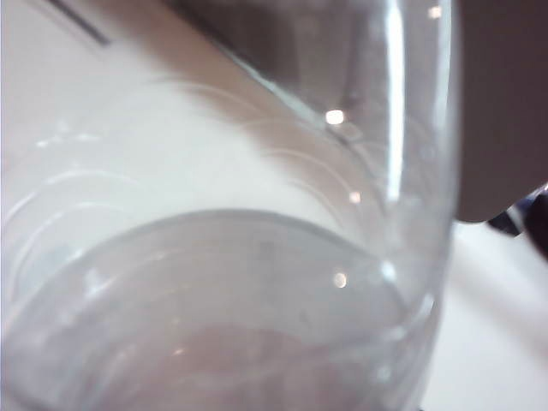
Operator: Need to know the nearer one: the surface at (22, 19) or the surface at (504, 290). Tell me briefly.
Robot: I'd say the surface at (22, 19).
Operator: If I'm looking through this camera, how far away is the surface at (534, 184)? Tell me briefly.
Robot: 0.403 m from the camera.
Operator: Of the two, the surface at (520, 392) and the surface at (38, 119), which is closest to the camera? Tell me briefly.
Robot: The surface at (38, 119) is nearer.
